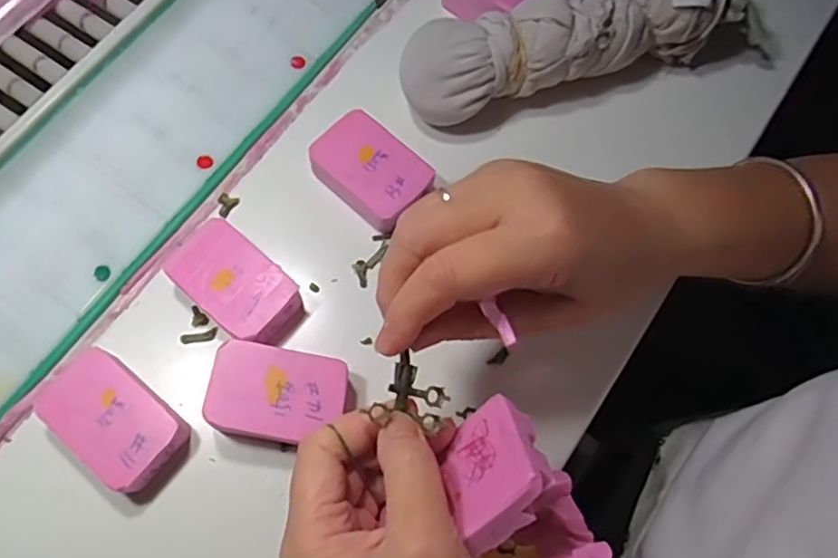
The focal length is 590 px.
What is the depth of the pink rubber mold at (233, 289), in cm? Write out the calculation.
Endpoints: (188, 239), (288, 332)
Physical size ≈ 7.9 cm
Apparent size = sqrt((288 - 188)^2 + (332 - 239)^2) = 137 px
Distance = focal length * physical size / apparent size = 590 * 7.9 / 137 = 34.0 cm
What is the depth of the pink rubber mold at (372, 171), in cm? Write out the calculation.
Endpoints: (326, 129), (411, 205)
Physical size ≈ 7.0 cm
Apparent size = sqrt((411 - 326)^2 + (205 - 129)^2) = 114 px
Distance = focal length * physical size / apparent size = 590 * 7.0 / 114 = 36.2 cm
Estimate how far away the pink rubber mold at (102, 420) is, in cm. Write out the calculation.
Endpoints: (59, 372), (159, 472)
Physical size ≈ 7.6 cm
Apparent size = sqrt((159 - 59)^2 + (472 - 372)^2) = 141 px
Distance = focal length * physical size / apparent size = 590 * 7.6 / 141 = 31.8 cm
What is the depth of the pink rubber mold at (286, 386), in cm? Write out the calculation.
Endpoints: (209, 382), (348, 409)
Physical size ≈ 7.7 cm
Apparent size = sqrt((348 - 209)^2 + (409 - 382)^2) = 142 px
Distance = focal length * physical size / apparent size = 590 * 7.7 / 142 = 32.0 cm
